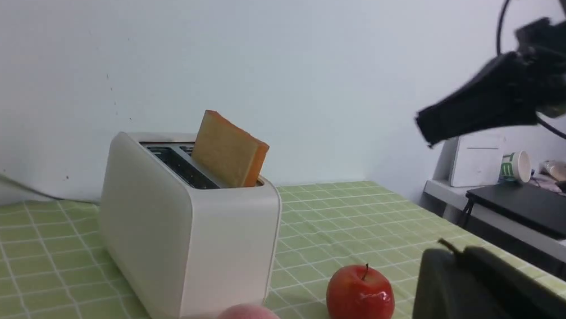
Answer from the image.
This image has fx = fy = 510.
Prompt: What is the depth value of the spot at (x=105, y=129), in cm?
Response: 77 centimeters

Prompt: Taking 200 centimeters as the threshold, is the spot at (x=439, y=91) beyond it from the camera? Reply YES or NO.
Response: NO

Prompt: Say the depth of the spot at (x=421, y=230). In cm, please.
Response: 98 centimeters

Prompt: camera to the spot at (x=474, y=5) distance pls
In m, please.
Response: 1.17 meters

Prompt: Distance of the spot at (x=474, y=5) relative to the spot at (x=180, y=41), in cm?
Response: 72 centimeters

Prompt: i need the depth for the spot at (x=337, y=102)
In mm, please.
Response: 1044 millimeters

